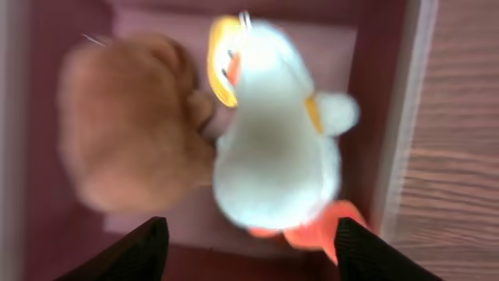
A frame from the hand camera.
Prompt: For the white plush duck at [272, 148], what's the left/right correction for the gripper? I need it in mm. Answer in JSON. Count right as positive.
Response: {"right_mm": 14}

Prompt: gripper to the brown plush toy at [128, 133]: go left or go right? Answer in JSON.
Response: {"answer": "left"}

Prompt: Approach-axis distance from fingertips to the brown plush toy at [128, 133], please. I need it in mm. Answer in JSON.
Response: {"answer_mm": 47}

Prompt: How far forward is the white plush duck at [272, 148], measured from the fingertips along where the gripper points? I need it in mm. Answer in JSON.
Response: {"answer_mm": 53}

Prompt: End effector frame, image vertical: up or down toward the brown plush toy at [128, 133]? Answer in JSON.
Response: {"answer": "up"}

